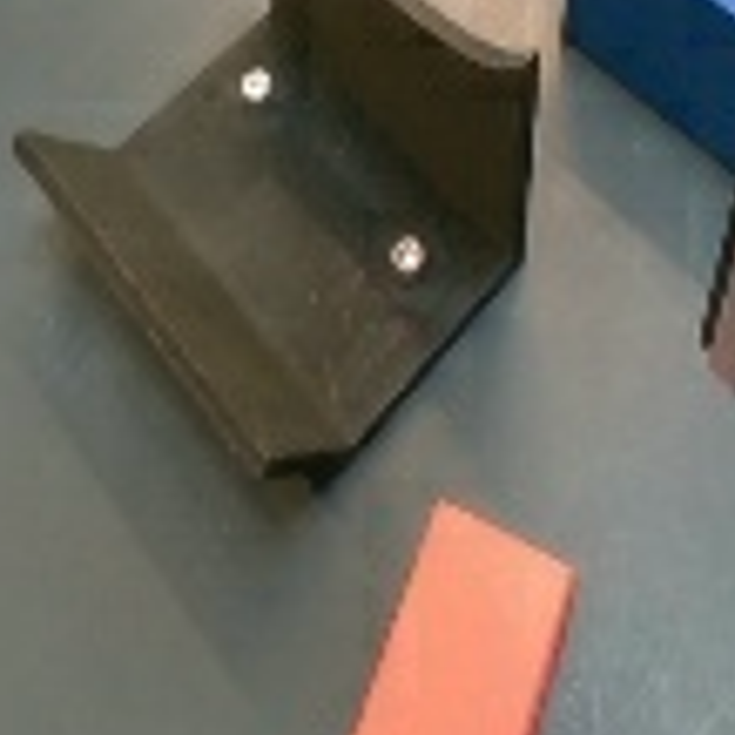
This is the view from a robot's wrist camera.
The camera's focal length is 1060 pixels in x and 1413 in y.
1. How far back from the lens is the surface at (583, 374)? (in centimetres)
~32.4 centimetres
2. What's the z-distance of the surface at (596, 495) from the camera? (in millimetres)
~309 millimetres
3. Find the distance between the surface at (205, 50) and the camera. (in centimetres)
~38.6 centimetres
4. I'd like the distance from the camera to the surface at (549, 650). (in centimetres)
~26.8 centimetres
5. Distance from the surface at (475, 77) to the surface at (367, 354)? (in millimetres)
~72 millimetres
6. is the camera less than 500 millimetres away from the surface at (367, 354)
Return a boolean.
true
